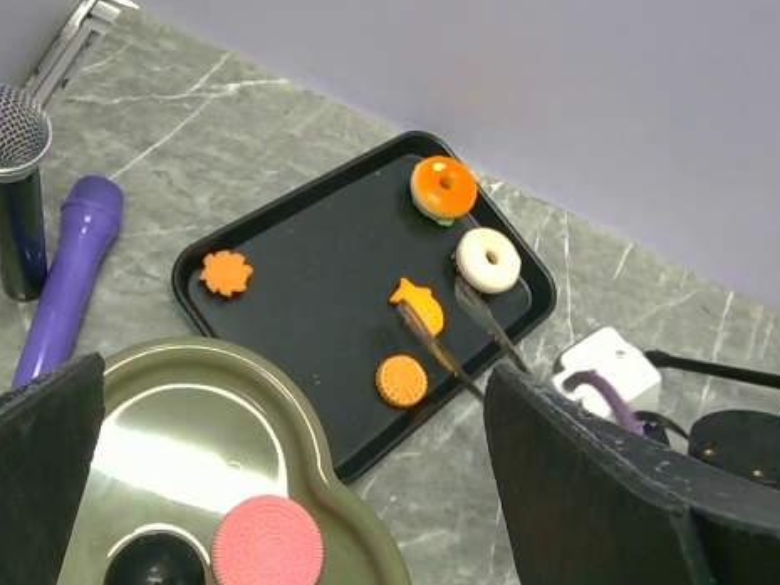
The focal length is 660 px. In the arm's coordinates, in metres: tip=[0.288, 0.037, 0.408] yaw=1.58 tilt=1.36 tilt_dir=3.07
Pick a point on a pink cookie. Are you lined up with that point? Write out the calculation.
Pink cookie: pixel (270, 543)
Where the gripper would land if lowered straight down: (190, 482)
Offset right in the image: about 0.033 m
Offset up in the image: about -0.023 m
Image right, in the arm's axes = (cos(yaw), sin(yaw)) = (cos(1.58), sin(1.58)) = (-0.009, 1.000)
Image up, in the arm's axes = (-sin(yaw), cos(yaw)) = (-1.000, -0.009)
Move = offset right * image right + offset up * image up = 0.033 * (-0.009, 1.000) + (-0.023) * (-1.000, -0.009) = (0.023, 0.033) m
Target = tip + move = (0.288, 0.037) + (0.023, 0.033) = (0.311, 0.070) m
Distance to move = sqrt(0.023^2 + 0.033^2) = 0.040 m
Lined up (within 0.02 m)? 0.040 >= 0.02, so no
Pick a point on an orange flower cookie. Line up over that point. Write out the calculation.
Orange flower cookie: pixel (225, 274)
Where the gripper would land if lowered straight down: (190, 482)
Offset right in the image: about 0.046 m
Offset up in the image: about 0.221 m
Image right, in the arm's axes = (cos(yaw), sin(yaw)) = (cos(1.58), sin(1.58)) = (-0.009, 1.000)
Image up, in the arm's axes = (-sin(yaw), cos(yaw)) = (-1.000, -0.009)
Move = offset right * image right + offset up * image up = 0.046 * (-0.009, 1.000) + 0.221 * (-1.000, -0.009) = (-0.221, 0.044) m
Target = tip + move = (0.288, 0.037) + (-0.221, 0.044) = (0.067, 0.081) m
Distance to move = sqrt((-0.221)^2 + 0.044^2) = 0.225 m
Lined up before the move (within 0.02 m)? 0.225 >= 0.02, so no
